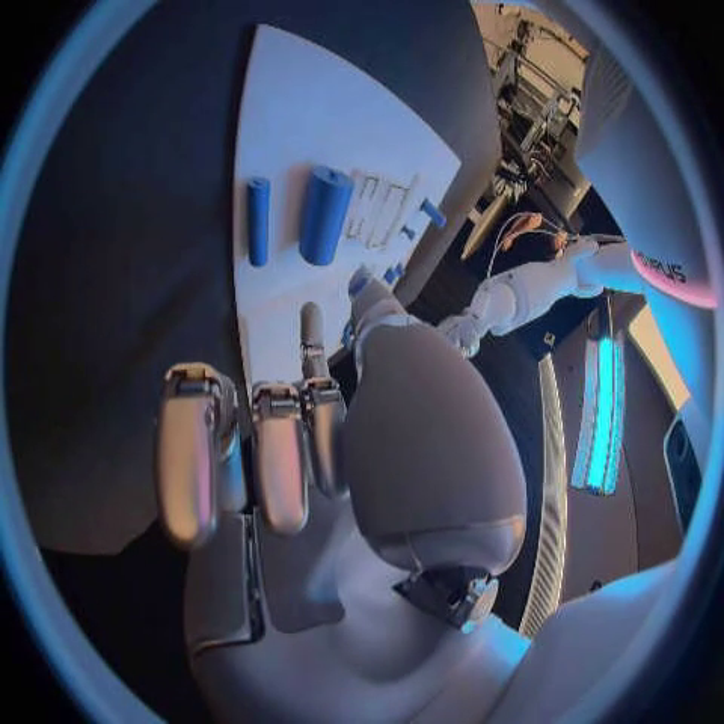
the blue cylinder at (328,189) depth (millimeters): 115
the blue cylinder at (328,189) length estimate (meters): 0.062
